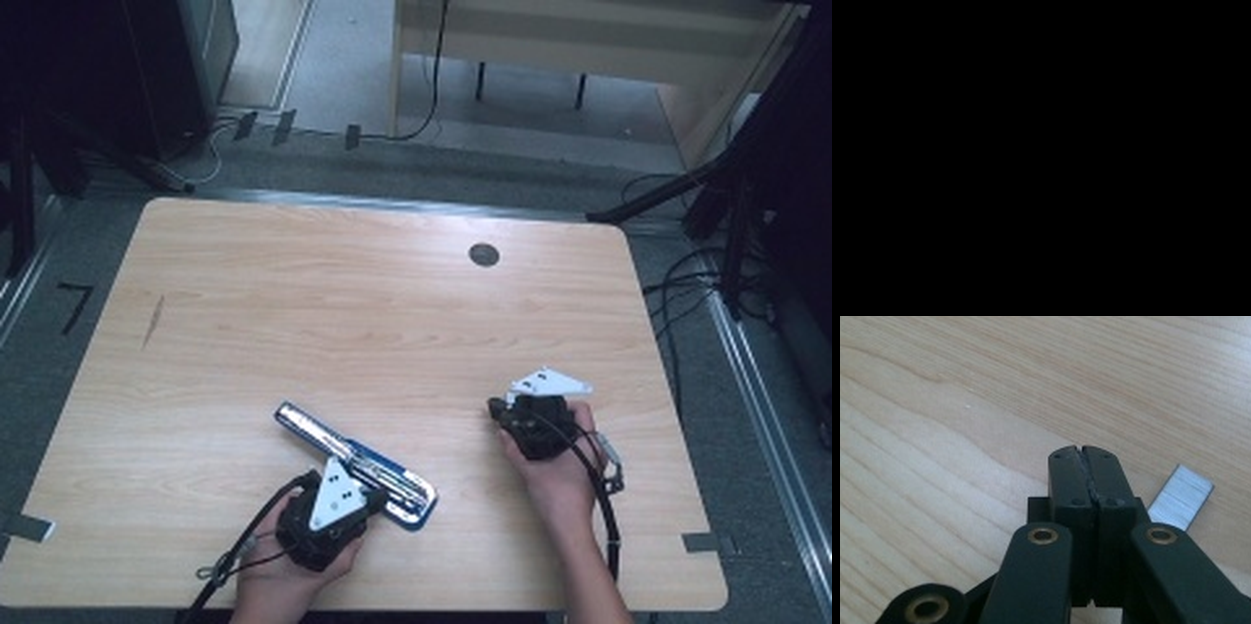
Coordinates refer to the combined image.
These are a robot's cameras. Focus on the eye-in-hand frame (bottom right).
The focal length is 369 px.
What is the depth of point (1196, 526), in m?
0.115
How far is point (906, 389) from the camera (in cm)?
14.4
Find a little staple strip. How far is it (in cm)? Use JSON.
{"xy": [1182, 499], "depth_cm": 11.1}
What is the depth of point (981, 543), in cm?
11.4
